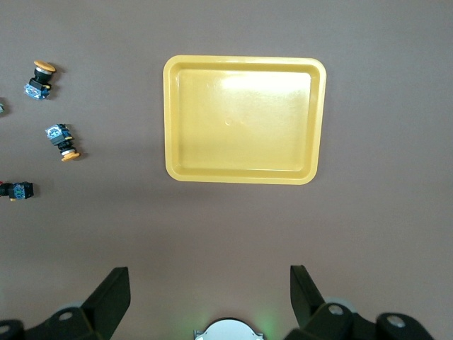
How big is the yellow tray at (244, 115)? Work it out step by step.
Actual span ≈ 33.0 cm
Edge pixels: (164, 117), (321, 121)
Apparent span = √((321 - 164)² + (121 - 117)²) = 157 px
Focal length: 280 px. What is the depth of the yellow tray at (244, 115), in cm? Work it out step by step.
Distance = focal length × actual span / apparent span = 280 × 33.0 / 157 = 58.9 cm
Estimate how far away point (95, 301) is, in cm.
11.5
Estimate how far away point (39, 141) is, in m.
0.633
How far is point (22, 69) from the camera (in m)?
0.596
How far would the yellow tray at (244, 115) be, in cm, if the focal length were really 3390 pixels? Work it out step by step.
Distance = focal length × actual span / apparent span = 3390 × 33.0 / 157 = 712.5 cm
